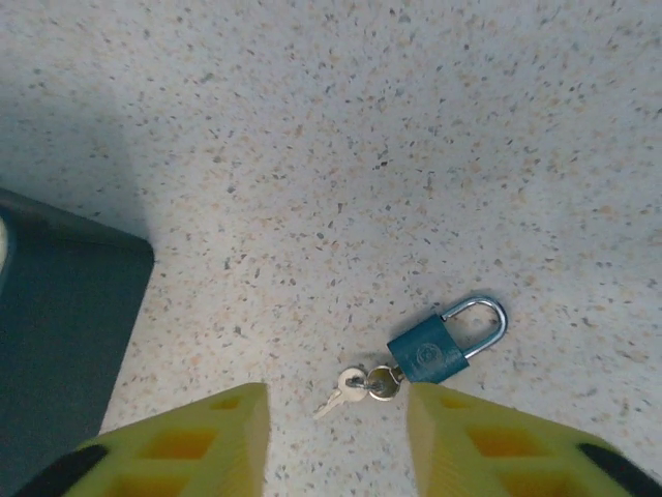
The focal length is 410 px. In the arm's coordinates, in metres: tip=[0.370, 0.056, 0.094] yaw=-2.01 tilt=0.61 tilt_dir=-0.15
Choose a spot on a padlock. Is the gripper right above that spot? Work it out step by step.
Padlock: pixel (429, 353)
Where the gripper would land: (376, 355)
Offset right in the image ≈ 0.022 m
Offset up in the image ≈ 0.002 m
Image right, in the arm's axes = (cos(yaw), sin(yaw)) = (cos(-2.01), sin(-2.01)) = (-0.425, -0.905)
Image up, in the arm's axes = (-sin(yaw), cos(yaw)) = (0.905, -0.425)
Move = offset right × image right + offset up × image up = 0.022 × (-0.425, -0.905) + 0.002 × (0.905, -0.425) = (-0.008, -0.021) m
Goal = tip + move = (0.370, 0.056) + (-0.008, -0.021) = (0.362, 0.035) m
Distance to move = √((-0.008)² + (-0.021)²) = 0.022 m
Lined up (within 0.02 m)? 0.022 ≥ 0.02, so no
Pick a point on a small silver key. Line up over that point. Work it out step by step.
Small silver key: pixel (340, 393)
Where the gripper would land: (376, 355)
Offset right in the image ≈ -0.016 m
Offset up in the image ≈ -0.018 m
Image right, in the arm's axes = (cos(yaw), sin(yaw)) = (cos(-2.01), sin(-2.01)) = (-0.425, -0.905)
Image up, in the arm's axes = (-sin(yaw), cos(yaw)) = (0.905, -0.425)
Move = offset right × image right + offset up × image up = -0.016 × (-0.425, -0.905) + (-0.018) × (0.905, -0.425) = (-0.009, 0.022) m
Goal = tip + move = (0.370, 0.056) + (-0.009, 0.022) = (0.361, 0.078) m
Distance to move = √((-0.009)² + 0.022²) = 0.024 m
Lined up to begin with (within 0.02 m)? 0.024 ≥ 0.02, so no
